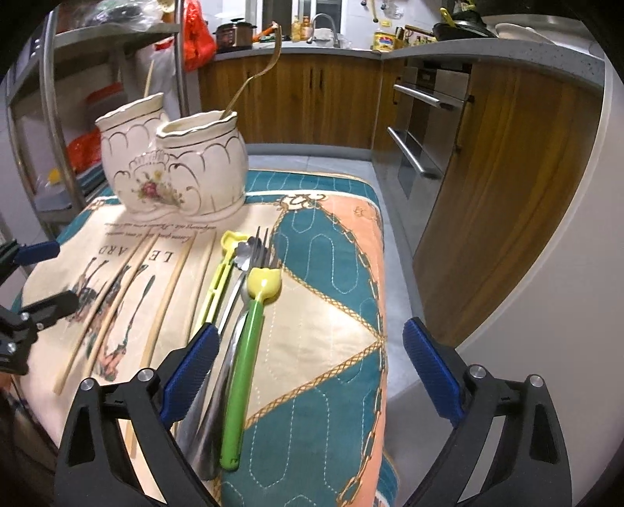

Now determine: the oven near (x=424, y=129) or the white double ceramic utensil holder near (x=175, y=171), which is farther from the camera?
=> the oven
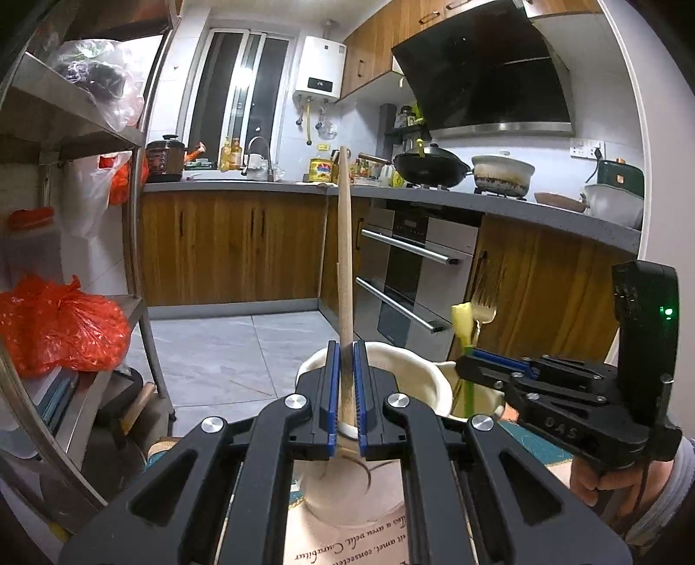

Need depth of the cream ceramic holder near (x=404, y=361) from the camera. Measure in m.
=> 0.163 metres
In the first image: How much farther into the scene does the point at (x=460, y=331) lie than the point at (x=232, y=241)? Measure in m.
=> 0.217 metres
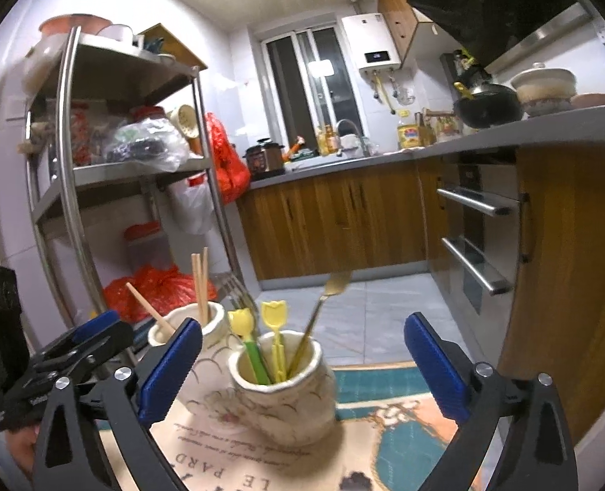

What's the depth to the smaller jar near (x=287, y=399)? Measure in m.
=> 0.168 metres
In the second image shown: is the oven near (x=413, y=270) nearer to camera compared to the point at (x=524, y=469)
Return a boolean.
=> false
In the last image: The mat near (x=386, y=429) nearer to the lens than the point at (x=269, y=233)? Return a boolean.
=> true
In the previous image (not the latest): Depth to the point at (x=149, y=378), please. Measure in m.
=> 0.868 metres
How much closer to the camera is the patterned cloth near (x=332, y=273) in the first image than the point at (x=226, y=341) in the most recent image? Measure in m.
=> 0.030 metres
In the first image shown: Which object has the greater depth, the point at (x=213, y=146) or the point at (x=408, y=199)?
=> the point at (x=408, y=199)
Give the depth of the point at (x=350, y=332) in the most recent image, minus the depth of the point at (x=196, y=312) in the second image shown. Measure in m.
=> -0.225 metres
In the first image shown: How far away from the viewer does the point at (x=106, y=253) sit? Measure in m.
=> 0.188 metres
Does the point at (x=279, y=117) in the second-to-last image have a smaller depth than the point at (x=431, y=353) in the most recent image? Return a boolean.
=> false
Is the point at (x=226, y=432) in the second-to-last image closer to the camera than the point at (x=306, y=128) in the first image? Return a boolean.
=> true
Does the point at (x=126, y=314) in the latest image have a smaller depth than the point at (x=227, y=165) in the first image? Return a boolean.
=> false
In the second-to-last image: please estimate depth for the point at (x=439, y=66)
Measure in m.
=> 0.940 metres
